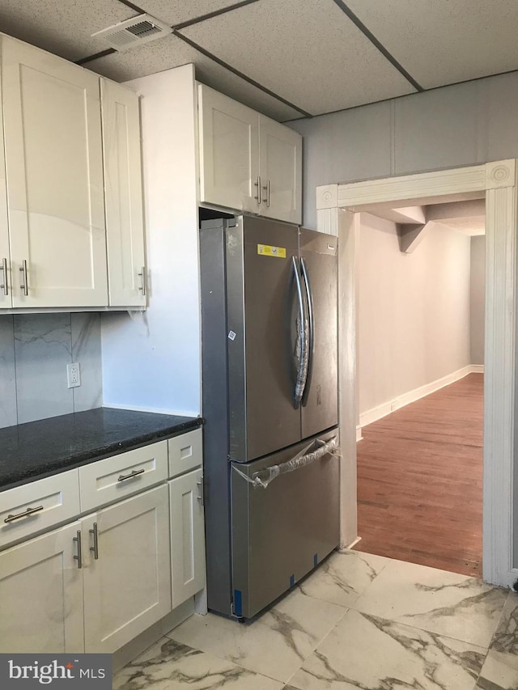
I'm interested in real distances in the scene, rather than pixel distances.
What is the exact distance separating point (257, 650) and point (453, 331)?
807 centimetres

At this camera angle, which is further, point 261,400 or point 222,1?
point 261,400

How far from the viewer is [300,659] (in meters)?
2.18

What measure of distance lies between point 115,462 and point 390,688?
4.16ft

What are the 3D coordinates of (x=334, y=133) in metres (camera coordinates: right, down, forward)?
(0.40, -1.12, 3.00)

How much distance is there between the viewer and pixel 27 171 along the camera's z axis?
6.64 feet

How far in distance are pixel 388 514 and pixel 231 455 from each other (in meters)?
1.71

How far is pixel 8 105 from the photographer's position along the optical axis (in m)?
1.95

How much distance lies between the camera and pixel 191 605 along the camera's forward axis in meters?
2.52

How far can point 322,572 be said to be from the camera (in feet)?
9.53

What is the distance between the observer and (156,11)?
194 cm

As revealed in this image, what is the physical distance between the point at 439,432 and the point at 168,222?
4327 millimetres

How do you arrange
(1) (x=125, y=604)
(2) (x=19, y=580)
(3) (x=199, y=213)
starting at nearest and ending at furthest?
(2) (x=19, y=580), (1) (x=125, y=604), (3) (x=199, y=213)

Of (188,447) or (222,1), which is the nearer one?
(222,1)

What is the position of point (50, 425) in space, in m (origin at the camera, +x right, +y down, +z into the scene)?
(-0.88, 0.34, 2.38)

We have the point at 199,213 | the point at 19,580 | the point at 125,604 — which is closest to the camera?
the point at 19,580

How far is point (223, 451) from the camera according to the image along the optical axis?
7.94 ft

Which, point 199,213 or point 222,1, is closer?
point 222,1

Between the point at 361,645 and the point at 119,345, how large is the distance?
5.50ft

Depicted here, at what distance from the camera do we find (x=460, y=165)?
2670 millimetres

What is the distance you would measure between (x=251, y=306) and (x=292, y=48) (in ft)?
3.41

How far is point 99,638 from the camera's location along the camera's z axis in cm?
198

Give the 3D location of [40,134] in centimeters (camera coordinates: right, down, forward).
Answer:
(-80, -77, 206)
